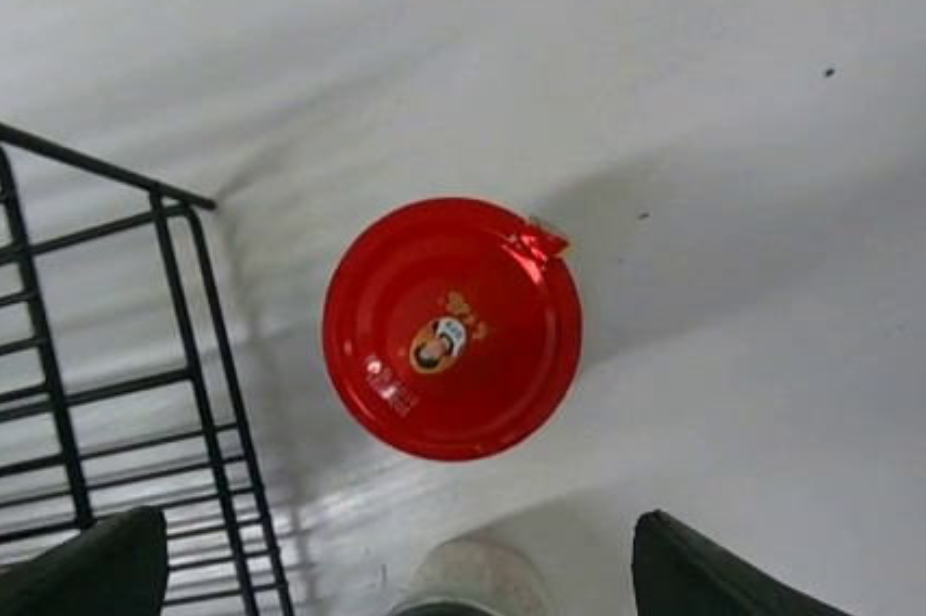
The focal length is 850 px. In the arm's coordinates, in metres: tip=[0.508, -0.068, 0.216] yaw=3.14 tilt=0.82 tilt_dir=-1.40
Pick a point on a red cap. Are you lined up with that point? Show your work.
Red cap: at (449, 311)
Going straight down, the gripper lands at: (506, 433)
Offset right in the picture ~ 0.000 m
Offset up in the picture ~ 0.042 m
Picture right, in the arm's axes = (cos(yaw), sin(yaw)) = (cos(3.14), sin(3.14)) = (-1.000, 0.002)
Picture up, in the arm's axes = (-sin(yaw), cos(yaw)) = (-0.002, -1.000)
Move = offset right * picture right + offset up * picture up = 0.000 * (-1.000, 0.002) + 0.042 * (-0.002, -1.000) = (0.000, -0.042) m
New position = tip + move = (0.508, -0.068) + (0.000, -0.042) = (0.508, -0.110) m
Distance to move = sqrt(0.000**2 + (-0.042)**2) = 0.042 m
Lined up (within 0.02 m)? 0.042 >= 0.02, so no
